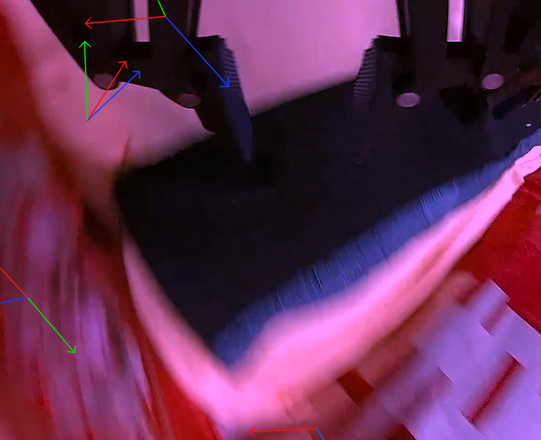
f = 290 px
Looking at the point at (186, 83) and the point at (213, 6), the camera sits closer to the point at (186, 83).
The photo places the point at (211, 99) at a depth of 8.4 cm.
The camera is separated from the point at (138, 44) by 6.8 cm.
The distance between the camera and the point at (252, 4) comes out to 19.5 cm.
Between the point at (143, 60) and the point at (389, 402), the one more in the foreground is the point at (143, 60).
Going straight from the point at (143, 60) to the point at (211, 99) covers 2.5 cm.
